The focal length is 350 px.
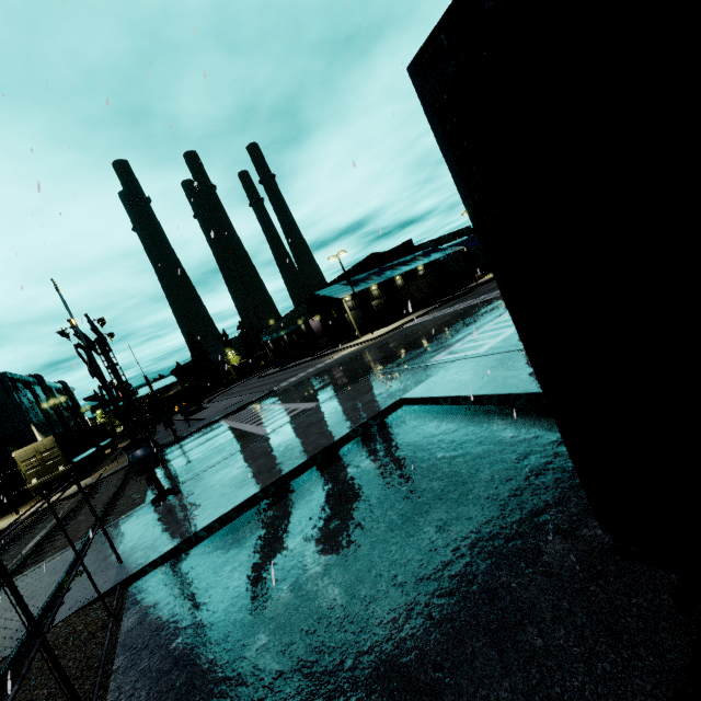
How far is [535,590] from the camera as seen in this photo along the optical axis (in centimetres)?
324

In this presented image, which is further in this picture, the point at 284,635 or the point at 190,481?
the point at 190,481

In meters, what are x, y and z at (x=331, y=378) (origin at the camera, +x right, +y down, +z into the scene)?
(-1.21, 1.76, 22.05)

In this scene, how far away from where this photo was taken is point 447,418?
8.05 m

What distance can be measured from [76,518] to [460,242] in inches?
2746

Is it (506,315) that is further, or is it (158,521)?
(506,315)

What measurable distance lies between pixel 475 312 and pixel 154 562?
65.1ft

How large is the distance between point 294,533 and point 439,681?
3659 mm

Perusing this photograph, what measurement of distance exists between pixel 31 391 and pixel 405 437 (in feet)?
231

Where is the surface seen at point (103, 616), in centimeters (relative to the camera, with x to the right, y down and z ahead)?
(-393, 422, 557)

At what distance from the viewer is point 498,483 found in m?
4.98

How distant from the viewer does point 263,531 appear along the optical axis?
658 centimetres

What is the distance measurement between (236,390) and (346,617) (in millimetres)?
63954

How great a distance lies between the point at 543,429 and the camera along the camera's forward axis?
580 cm

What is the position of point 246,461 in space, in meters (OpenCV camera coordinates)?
(-3.08, 3.31, 10.45)

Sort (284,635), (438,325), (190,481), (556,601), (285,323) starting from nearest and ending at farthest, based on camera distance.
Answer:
(556,601) < (284,635) < (190,481) < (438,325) < (285,323)

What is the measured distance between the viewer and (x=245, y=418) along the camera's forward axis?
21594mm

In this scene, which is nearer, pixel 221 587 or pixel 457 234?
pixel 221 587

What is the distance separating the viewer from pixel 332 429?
964 cm

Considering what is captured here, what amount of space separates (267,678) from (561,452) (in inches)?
177

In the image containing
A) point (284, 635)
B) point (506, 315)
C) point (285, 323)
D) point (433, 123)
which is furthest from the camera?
point (285, 323)

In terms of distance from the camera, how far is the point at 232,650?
12.6ft

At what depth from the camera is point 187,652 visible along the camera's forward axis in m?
4.01
